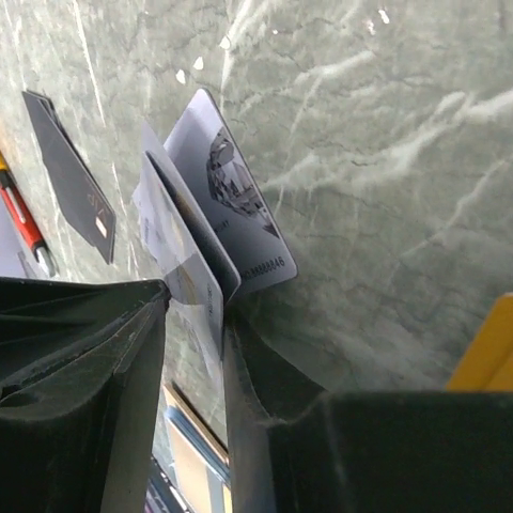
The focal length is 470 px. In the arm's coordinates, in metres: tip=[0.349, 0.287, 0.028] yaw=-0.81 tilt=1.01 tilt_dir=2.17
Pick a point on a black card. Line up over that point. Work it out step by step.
Black card: at (89, 214)
Spot straight below the gripper: (227, 295)
Error right in the picture ≈ -0.128 m
Error up in the picture ≈ -0.044 m (measured parallel to the ground, though from here the point appears above the landing spot)
Picture right, in the arm's axes = (cos(yaw), sin(yaw)) = (cos(-0.81), sin(-0.81)) = (0.689, -0.724)
Picture up, in the arm's axes = (-sin(yaw), cos(yaw)) = (0.724, 0.689)
Move = error right × picture right + error up × picture up = -0.128 × (0.689, -0.724) + (-0.044) × (0.724, 0.689) = (-0.120, 0.062) m
Goal = tip + move = (0.349, 0.287) + (-0.120, 0.062) = (0.229, 0.349) m
Length of the move = √((-0.120)² + 0.062²) = 0.135 m
Lined up before the move (within 0.02 m)? 0.135 ≥ 0.02, so no
